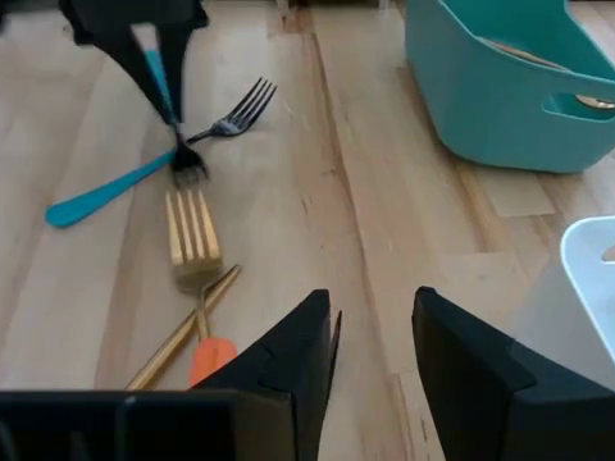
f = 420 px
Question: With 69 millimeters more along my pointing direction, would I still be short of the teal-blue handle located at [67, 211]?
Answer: yes

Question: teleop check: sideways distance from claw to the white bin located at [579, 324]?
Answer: Around 76 millimeters right.

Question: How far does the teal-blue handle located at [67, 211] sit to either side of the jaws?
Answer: 170 millimeters left, approximately.

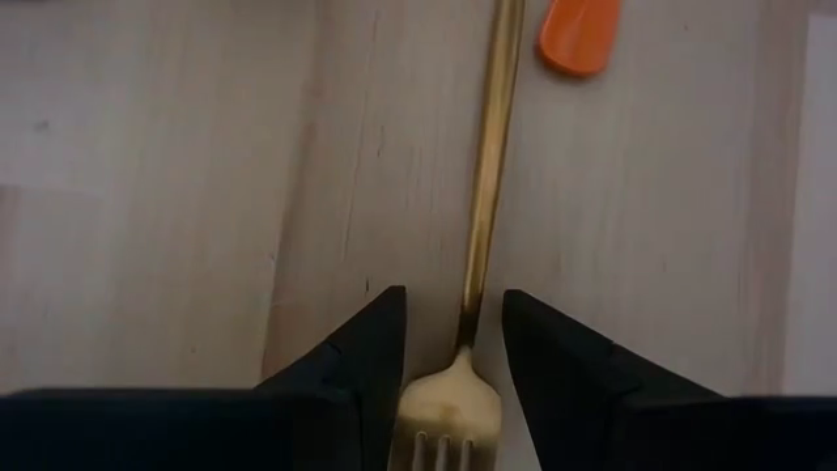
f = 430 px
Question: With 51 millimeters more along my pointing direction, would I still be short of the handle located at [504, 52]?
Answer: no

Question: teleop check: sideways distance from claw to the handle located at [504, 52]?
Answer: Around 11 millimeters right.

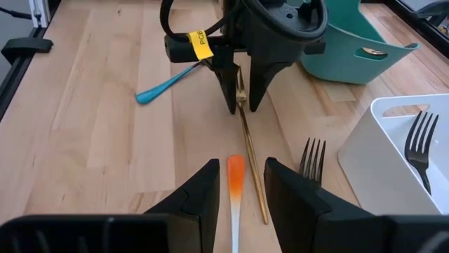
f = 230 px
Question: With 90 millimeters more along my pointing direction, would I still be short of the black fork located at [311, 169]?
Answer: yes

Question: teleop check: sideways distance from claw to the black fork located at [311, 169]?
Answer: Around 92 millimeters right.

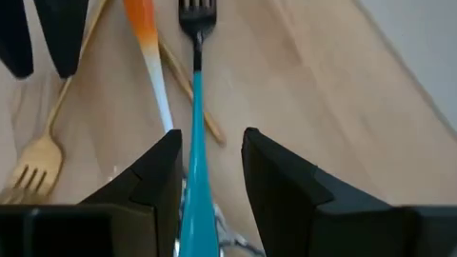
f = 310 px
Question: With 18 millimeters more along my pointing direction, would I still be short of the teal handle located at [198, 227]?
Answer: yes

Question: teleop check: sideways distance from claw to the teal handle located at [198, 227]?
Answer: Around 4 millimeters left.

